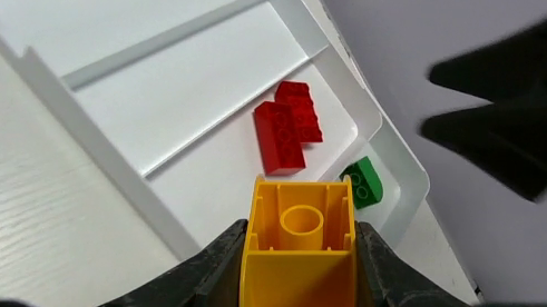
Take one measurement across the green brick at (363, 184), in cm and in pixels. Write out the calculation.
Real size: about 4.6 cm
Edge pixels: (353, 163), (372, 204)
Apparent size = sqrt((372 - 353)^2 + (204 - 163)^2) = 45 px
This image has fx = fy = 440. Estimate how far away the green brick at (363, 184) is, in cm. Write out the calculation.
Depth = focal length * real size / apparent size = 440 * 4.6 / 45 = 45.0 cm
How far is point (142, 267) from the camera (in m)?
0.30
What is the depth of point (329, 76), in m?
0.48
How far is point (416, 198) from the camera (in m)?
0.50
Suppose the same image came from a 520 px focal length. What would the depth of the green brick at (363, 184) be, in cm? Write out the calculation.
Depth = focal length * real size / apparent size = 520 * 4.6 / 45 = 53.2 cm
